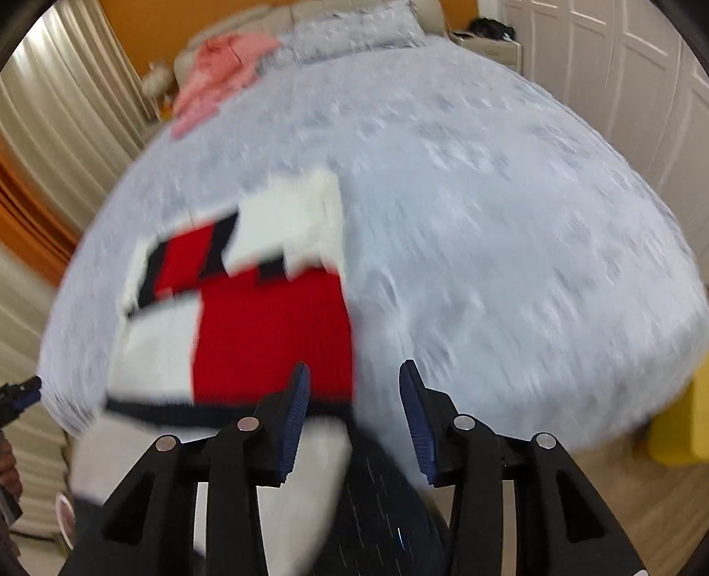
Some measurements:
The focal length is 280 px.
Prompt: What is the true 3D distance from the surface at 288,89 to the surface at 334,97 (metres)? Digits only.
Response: 0.327

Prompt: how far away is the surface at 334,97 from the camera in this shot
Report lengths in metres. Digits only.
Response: 0.701

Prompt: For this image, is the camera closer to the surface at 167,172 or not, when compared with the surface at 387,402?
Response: No

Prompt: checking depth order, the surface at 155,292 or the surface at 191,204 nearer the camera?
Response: surface at 155,292

